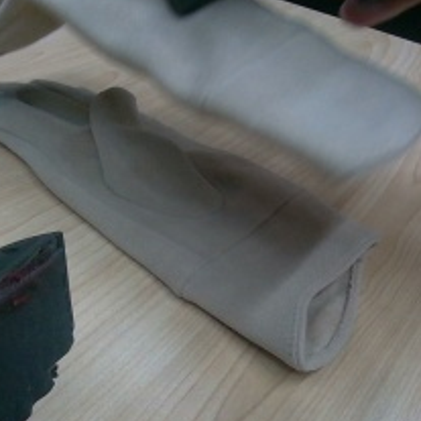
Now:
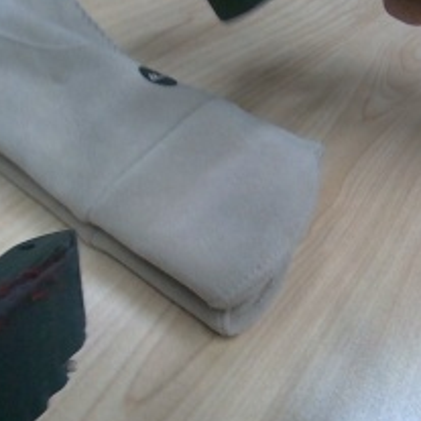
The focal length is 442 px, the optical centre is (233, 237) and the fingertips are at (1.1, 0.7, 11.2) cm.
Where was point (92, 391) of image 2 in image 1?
[184, 419]
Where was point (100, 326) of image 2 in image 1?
[188, 365]
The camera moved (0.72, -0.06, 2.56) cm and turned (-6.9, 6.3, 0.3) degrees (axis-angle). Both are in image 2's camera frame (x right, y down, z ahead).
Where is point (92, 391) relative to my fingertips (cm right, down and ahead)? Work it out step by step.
Same point in image 1: (184, 419)
Lens distortion: small
With the camera's turn undone = (184, 419) rotated by (6.9, -6.3, -0.3) degrees = (138, 362)
Disparity in x = 138 − 92 = 46 px
Pixels from centre = 138 − 233 = -95 px
Depth = (focal length × move right − pixels from centre × move ahead) ÷ disparity = (442 × 0.72 − (-95) × 2.56) ÷ 46 = (318.24 − (-243.2)) ÷ 46 = 561.44 ÷ 46 = 12.2 cm
Right of the camera = (x − centre x) × depth ÷ focal length = (92 − 233) × 12.2 ÷ 442 = -3.9 cm
Down from the camera = (y − centre y) × depth ÷ focal length = (391 − 237) × 12.2 ÷ 442 = 4.3 cm
From the fingertips = (right, down, depth) − fingertips = (-3.9, 4.3, 12.2) − (1.1, 0.7, 11.2) = (-5.0, 3.6, 1.0) cm
Between the fingers? no
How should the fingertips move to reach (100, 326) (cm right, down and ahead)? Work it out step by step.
Same point in image 1: (188, 365)
Lens distortion: small
With the camera's turn undone = (188, 365) rotated by (6.9, -6.3, -0.3) degrees = (141, 311)
Disparity in x = 141 − 100 = 41 px
Pixels from centre = 141 − 233 = -92 px
Depth = (focal length × move right − pixels from centre × move ahead) ÷ disparity = (442 × 0.72 − (-92) × 2.56) ÷ 41 = (318.24 − (-235.52)) ÷ 41 = 553.76 ÷ 41 = 13.5 cm
Right of the camera = (x − centre x) × depth ÷ focal length = (100 − 233) × 13.5 ÷ 442 = -4.1 cm
Down from the camera = (y − centre y) × depth ÷ focal length = (326 − 237) × 13.5 ÷ 442 = 2.7 cm
From the fingertips = (right, down, depth) − fingertips = (-4.1, 2.7, 13.5) − (1.1, 0.7, 11.2) = (-5.2, 2.0, 2.3) cm
Between the fingers? no
